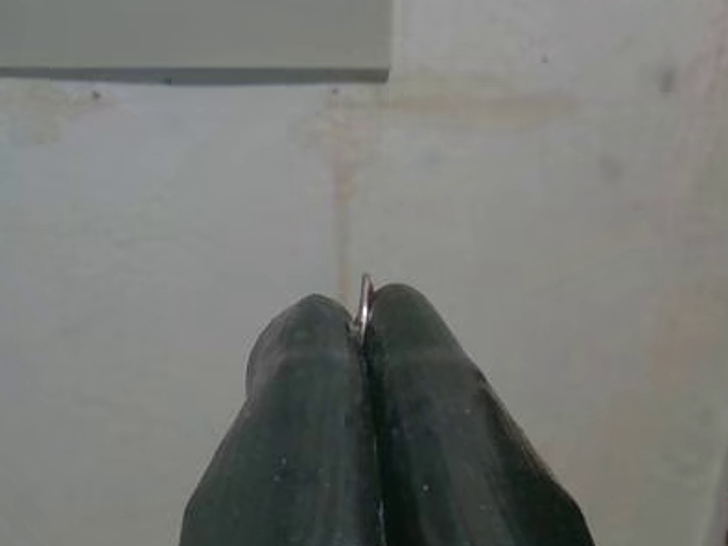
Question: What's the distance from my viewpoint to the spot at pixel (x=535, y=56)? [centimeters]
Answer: Approx. 47.4 cm.

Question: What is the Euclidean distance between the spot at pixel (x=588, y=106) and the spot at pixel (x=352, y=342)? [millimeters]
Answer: Approx. 440 mm.

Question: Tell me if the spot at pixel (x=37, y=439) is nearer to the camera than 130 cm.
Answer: Yes.

